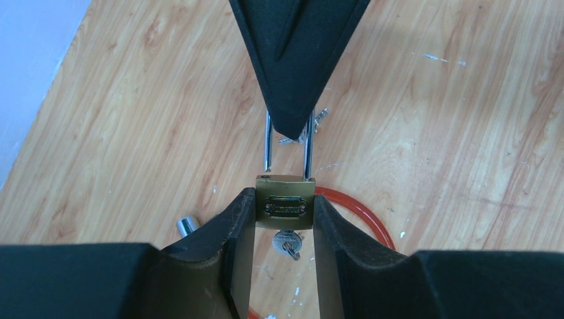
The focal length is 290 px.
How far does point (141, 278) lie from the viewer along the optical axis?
3.8 cm

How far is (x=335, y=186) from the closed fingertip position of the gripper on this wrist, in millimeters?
173

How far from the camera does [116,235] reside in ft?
1.252

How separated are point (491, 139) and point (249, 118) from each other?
26.0 cm

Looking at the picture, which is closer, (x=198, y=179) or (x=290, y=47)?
(x=290, y=47)

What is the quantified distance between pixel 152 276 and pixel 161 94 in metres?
0.405

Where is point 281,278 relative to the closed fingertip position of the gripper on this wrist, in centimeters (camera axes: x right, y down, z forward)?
(-0.5, 10.9, 16.5)

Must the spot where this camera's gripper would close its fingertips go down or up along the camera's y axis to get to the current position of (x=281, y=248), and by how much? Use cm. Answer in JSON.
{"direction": "down", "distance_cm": 2.8}

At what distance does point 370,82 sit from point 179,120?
9.75 inches

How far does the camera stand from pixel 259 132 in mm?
349

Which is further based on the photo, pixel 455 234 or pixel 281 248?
pixel 455 234

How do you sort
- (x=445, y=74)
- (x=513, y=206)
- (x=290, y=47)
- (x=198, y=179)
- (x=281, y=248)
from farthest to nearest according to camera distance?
(x=198, y=179), (x=445, y=74), (x=513, y=206), (x=281, y=248), (x=290, y=47)

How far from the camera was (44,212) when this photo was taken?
1.387 feet

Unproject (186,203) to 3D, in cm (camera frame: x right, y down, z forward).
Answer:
(-12.6, 5.1, 36.1)

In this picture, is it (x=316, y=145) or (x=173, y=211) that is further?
(x=173, y=211)

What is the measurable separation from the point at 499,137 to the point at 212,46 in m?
0.354

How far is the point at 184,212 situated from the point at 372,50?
0.975 feet

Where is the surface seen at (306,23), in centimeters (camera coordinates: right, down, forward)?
(0.8, -5.6, 11.5)

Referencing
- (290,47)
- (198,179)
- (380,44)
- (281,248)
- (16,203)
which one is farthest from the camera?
(16,203)

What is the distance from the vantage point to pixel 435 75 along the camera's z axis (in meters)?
0.303

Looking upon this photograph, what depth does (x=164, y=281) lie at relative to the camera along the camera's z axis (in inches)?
1.75

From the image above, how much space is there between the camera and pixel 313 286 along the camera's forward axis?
304 mm

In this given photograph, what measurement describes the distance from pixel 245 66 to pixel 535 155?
325 mm

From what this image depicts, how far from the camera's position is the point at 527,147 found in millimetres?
270

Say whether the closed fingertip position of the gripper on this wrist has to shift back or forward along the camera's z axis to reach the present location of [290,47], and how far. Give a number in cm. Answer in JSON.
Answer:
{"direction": "back", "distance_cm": 3.0}

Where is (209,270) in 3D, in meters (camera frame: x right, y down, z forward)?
(-0.016, 0.023, 0.060)

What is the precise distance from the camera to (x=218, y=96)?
373 millimetres
